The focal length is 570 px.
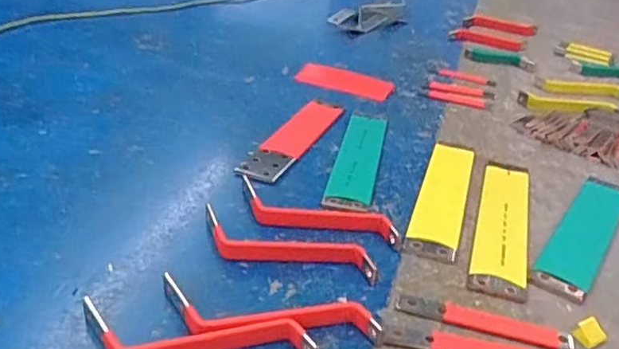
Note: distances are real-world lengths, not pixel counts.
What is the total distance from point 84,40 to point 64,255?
2.491ft

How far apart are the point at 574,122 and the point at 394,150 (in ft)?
1.441

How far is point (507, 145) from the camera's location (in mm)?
1190

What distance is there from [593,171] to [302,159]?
0.576m

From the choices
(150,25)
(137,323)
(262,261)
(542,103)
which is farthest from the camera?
(150,25)

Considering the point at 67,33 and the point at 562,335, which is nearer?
the point at 562,335

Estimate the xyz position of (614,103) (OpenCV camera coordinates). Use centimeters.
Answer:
(74.1, -17.1, 136.7)

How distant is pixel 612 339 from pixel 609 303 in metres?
0.073

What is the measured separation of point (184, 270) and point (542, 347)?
0.465 metres

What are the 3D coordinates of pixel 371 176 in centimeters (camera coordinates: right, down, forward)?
(11.2, 0.3, 101.7)

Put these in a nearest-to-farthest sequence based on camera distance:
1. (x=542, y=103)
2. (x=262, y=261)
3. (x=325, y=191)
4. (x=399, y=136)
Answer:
(x=262, y=261), (x=325, y=191), (x=399, y=136), (x=542, y=103)

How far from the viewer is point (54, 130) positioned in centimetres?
103.1

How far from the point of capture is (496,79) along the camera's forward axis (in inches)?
60.18

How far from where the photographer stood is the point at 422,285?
783mm

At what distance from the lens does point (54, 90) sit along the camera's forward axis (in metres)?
1.160

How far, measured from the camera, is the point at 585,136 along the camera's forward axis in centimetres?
119.4

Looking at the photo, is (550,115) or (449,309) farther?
(550,115)

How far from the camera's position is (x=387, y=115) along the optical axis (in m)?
1.249

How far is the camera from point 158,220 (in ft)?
2.824

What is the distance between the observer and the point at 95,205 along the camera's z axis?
87.4cm

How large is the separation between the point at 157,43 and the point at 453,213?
92.4 centimetres

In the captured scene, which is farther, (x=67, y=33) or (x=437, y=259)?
(x=67, y=33)

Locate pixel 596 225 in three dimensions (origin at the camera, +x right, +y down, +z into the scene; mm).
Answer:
(474, 85, 932)
